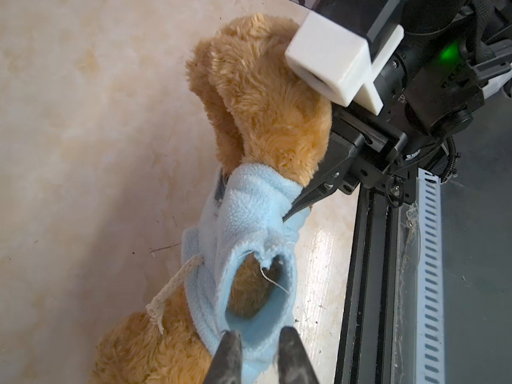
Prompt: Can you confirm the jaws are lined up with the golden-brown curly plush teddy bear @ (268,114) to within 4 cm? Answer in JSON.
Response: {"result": false}

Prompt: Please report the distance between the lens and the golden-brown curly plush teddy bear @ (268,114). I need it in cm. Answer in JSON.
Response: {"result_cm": 14.8}

